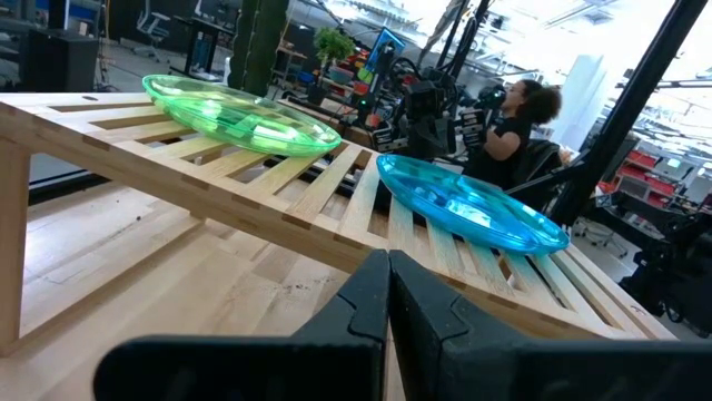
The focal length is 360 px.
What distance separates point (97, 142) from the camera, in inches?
7.1 inches
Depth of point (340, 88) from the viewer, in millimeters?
2397 millimeters
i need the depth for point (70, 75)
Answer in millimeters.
2934 millimeters
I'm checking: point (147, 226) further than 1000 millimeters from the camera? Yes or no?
no
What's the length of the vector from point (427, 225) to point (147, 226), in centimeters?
35.1 centimeters
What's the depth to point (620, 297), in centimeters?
23.9 centimeters
